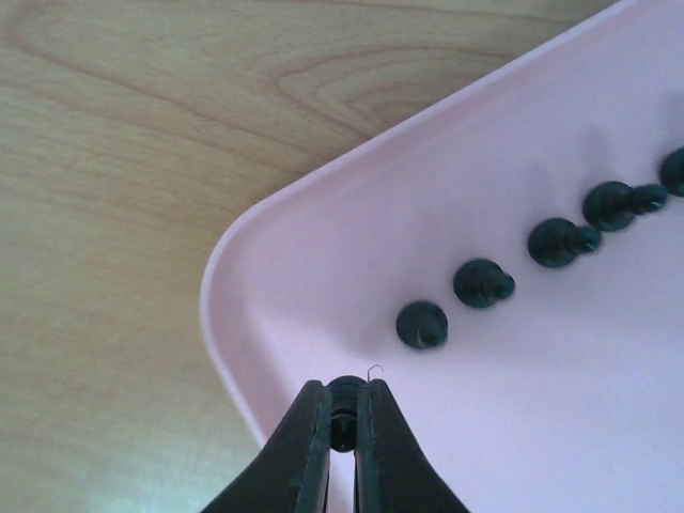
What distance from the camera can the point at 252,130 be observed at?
5.37 inches

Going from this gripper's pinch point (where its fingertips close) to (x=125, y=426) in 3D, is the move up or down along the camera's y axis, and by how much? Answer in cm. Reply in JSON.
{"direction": "down", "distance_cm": 2.2}

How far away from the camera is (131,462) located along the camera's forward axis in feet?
0.44

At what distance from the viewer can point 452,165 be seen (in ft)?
0.43

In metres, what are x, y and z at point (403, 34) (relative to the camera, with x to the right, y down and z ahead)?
(0.020, -0.072, 0.136)

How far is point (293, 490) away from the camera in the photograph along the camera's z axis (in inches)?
2.02

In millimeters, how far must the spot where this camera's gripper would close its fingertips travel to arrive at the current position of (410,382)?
42

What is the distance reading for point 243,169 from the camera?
5.36 inches

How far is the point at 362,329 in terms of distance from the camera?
132mm

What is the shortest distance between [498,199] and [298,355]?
8.0 centimetres

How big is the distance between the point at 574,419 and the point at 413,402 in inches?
2.02

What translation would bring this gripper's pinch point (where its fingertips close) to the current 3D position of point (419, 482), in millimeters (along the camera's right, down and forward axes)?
(9, -5, -42)

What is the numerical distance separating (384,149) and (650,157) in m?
0.09

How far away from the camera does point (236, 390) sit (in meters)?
0.12

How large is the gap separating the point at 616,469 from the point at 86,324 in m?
0.18

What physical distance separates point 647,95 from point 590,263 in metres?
0.06

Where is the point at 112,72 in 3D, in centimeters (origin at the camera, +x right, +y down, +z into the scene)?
(-7.6, -6.1, 13.8)

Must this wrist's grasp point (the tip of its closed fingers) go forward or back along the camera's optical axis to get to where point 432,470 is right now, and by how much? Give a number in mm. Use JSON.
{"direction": "back", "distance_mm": 39}

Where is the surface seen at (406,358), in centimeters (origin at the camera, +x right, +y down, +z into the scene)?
(2.0, 3.2, 13.2)

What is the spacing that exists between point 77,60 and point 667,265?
203 millimetres

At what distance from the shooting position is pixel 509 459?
0.13m

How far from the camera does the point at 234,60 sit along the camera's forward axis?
137 millimetres
